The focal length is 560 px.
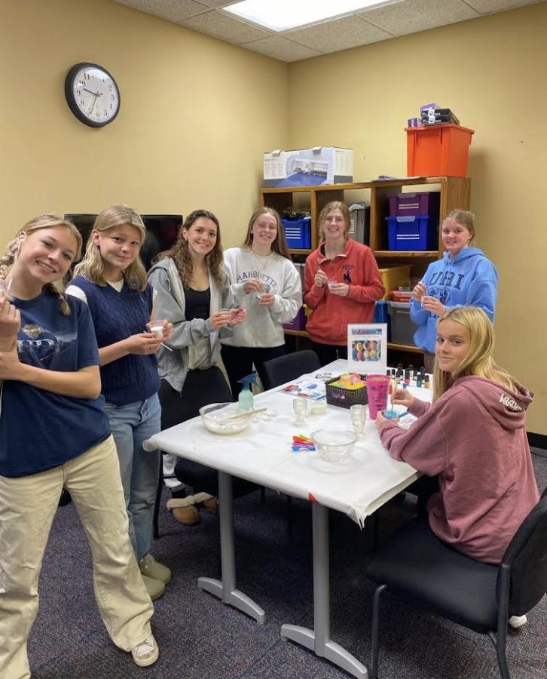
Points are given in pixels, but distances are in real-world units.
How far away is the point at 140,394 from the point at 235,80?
317 centimetres

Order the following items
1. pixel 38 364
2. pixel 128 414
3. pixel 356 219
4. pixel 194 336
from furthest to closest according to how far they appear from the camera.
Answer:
pixel 356 219 > pixel 194 336 > pixel 128 414 > pixel 38 364

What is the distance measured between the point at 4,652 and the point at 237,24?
3842 mm

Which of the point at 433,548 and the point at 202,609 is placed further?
the point at 202,609

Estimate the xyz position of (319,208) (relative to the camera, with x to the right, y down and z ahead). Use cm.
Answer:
(37, -104, 443)

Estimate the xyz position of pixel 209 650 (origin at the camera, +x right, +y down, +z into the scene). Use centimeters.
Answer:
(-23, 113, 202)

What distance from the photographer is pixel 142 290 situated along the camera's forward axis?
86.0 inches

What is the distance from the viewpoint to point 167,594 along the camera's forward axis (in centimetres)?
234

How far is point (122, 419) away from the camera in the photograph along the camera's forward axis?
2102mm

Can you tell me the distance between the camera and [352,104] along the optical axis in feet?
14.7

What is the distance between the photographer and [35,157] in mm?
3211

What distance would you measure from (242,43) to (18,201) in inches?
86.9

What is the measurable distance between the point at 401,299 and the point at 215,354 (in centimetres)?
174

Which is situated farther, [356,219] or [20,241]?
[356,219]

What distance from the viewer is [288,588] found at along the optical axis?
2.37 m

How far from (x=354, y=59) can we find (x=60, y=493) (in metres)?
4.00

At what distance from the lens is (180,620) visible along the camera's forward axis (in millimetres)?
2180

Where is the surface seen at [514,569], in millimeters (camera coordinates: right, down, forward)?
(659, 626, 1516)

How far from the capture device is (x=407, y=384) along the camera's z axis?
2.74 metres

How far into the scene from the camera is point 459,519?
1.78 m

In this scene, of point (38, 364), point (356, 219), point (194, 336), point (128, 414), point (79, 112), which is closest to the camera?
point (38, 364)

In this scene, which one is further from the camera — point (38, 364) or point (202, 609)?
point (202, 609)

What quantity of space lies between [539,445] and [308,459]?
8.72ft
